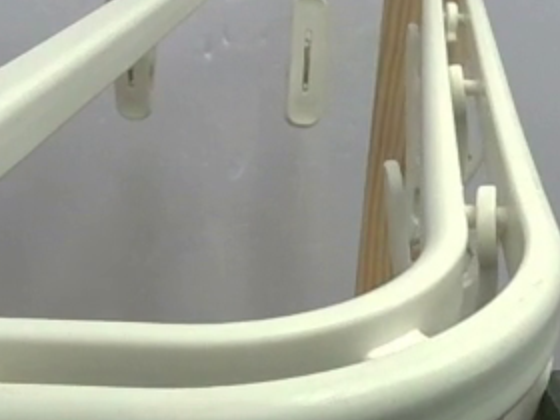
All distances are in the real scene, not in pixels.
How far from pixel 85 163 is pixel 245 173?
0.108m

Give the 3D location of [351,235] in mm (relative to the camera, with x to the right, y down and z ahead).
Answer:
(56, 20, 667)

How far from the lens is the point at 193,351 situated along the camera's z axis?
82 millimetres

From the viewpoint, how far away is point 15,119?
16.6 cm

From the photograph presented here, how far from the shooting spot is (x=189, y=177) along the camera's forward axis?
1.966 feet

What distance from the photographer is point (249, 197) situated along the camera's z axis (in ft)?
2.041

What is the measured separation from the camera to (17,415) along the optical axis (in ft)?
0.259

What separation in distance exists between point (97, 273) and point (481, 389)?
20.40 inches

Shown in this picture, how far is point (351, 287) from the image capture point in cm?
67.6

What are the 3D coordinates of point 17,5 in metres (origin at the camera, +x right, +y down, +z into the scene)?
(-0.146, -0.115, 0.536)

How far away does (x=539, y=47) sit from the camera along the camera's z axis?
28.42 inches

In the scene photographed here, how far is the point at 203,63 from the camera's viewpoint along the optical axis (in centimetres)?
58.9

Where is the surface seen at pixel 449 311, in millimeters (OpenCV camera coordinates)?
(19, 11, 96)

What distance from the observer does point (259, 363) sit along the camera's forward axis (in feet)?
0.272
